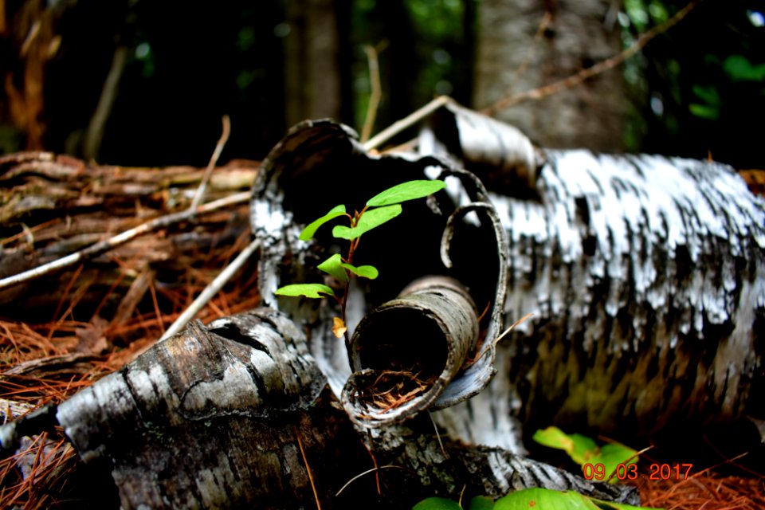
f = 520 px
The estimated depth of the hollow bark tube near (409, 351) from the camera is 27.1 cm.
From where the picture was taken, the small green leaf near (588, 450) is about 34.3 cm away.
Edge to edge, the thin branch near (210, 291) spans 0.8 cm.
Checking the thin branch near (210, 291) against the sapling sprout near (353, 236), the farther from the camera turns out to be the thin branch.
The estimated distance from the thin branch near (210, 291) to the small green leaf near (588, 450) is 28.3 cm.
